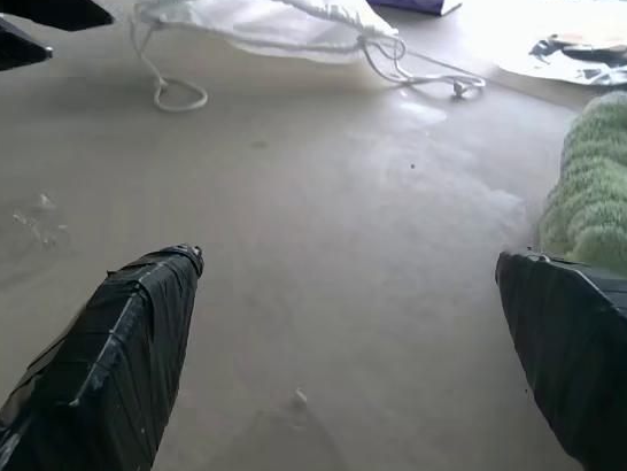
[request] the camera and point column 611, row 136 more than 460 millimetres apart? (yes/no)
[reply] No.
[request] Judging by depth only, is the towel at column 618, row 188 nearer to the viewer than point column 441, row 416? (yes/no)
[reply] No.
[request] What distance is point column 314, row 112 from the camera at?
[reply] Around 292 millimetres.
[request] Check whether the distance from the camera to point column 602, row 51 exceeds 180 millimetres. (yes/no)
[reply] Yes.
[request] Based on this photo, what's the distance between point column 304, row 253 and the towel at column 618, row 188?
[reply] Around 117 millimetres.
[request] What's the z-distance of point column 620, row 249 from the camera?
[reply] Around 134 millimetres.
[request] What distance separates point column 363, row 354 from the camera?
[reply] Around 151 millimetres.
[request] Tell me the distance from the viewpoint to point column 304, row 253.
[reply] Around 186 millimetres.
